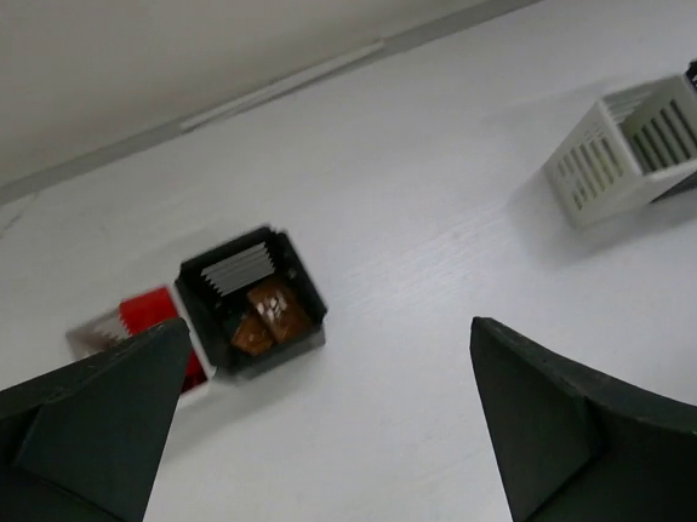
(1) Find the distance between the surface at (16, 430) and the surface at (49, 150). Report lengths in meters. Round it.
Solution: Looks like 0.48 m.
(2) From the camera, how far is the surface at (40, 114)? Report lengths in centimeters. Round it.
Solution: I'd say 42 cm.
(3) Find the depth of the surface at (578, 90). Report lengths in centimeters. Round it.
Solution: The depth is 51 cm.
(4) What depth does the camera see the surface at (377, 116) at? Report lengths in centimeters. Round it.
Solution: The camera is 49 cm from the surface at (377, 116).
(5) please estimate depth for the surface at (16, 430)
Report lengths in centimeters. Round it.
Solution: I'd say 7 cm.
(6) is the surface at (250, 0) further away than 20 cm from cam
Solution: Yes.
